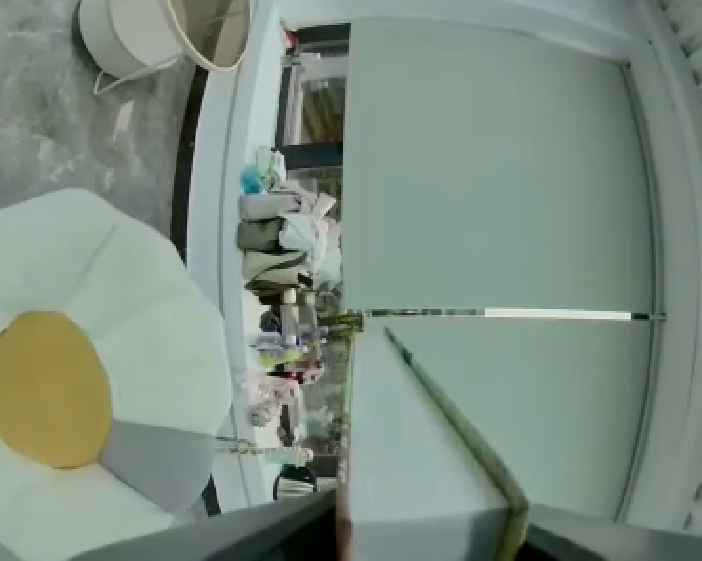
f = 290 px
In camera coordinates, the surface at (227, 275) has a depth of 44.4 in.
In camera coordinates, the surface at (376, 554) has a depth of 2.2 in.
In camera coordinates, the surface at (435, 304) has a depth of 45.0 in.
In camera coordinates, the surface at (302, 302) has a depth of 60.1 in.
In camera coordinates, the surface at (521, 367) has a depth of 41.8 in.
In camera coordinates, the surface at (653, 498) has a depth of 28.7 in.
